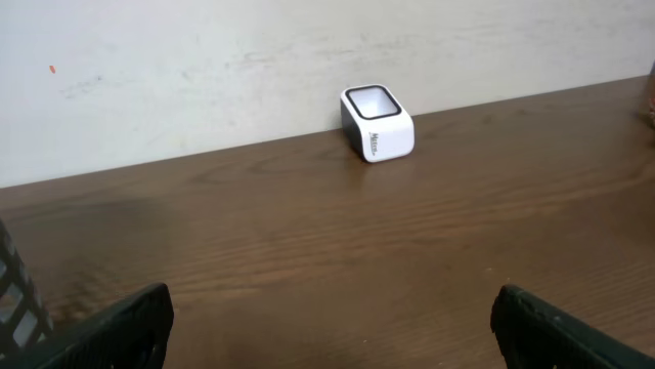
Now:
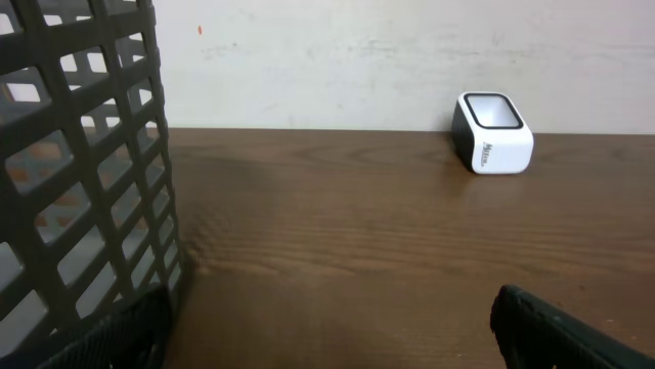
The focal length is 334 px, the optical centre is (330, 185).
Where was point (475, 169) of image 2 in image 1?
[368, 159]
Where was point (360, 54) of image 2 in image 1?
[239, 69]
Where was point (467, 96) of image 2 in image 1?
[348, 93]
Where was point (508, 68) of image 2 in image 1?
[381, 60]
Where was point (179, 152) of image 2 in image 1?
[53, 207]
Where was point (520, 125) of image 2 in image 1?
[399, 111]
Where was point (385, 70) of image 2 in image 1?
[267, 80]
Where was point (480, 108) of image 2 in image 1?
[362, 101]
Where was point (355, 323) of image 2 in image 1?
[263, 339]
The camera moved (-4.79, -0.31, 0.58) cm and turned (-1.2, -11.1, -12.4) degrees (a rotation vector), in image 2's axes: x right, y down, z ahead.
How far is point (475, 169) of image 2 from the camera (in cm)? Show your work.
Same point in image 1: (368, 159)
Lens distortion: small
With the camera's turn undone = (368, 159) rotated by (1.2, 11.1, 12.4) degrees = (441, 167)
Shift in x = 441 - 475 = -34 px
Pixels from centre = 441 - 330 = 111 px
Depth = (focal length * move right - pixels from centre * move ahead) / shift = (334 * (-4.79) - 111 * 0.58) / (-34) = (-1599.86 - 64.38) / (-34) = -1664.24 / (-34) = 48.9 cm
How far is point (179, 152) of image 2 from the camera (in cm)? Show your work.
Same point in image 1: (53, 207)
Lens distortion: small
With the camera's turn undone = (53, 207) rotated by (1.2, 11.1, 12.4) degrees = (150, 152)
Shift in x = 150 - 179 = -29 px
Pixels from centre = 150 - 330 = -180 px
Depth = (focal length * move right - pixels from centre * move ahead) / shift = (334 * (-4.79) - (-180) * 0.58) / (-29) = (-1599.86 - (-104.4)) / (-29) = -1495.46 / (-29) = 51.6 cm
